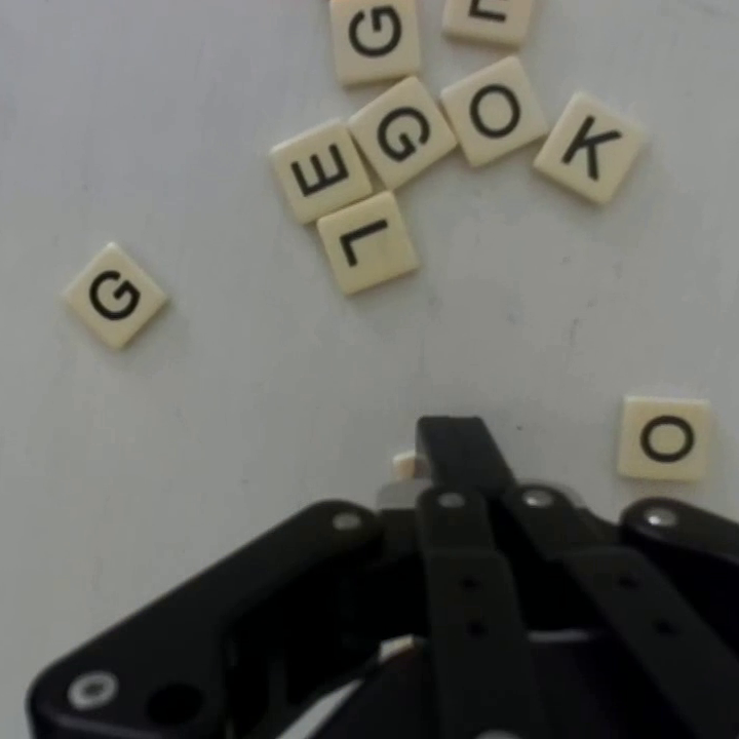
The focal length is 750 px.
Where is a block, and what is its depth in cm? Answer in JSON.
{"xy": [596, 140], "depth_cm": 16.3}
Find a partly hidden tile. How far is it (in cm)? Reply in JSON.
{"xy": [400, 129], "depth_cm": 16.5}
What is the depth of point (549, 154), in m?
0.164
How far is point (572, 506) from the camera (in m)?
0.127
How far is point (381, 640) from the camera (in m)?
0.126
